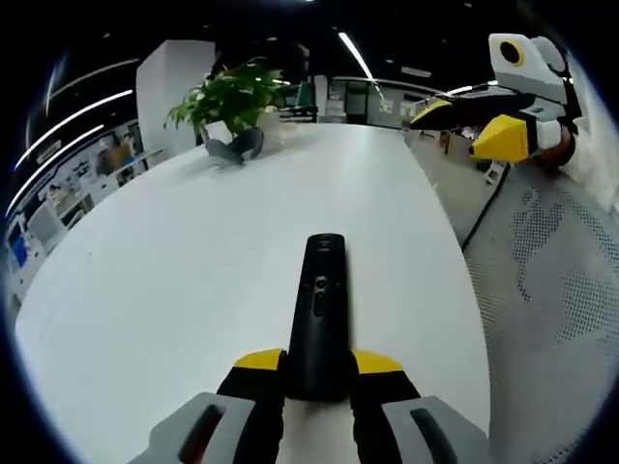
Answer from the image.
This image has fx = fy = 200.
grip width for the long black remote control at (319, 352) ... 35 mm
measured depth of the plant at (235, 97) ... 401 mm
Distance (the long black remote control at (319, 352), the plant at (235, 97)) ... 595 mm
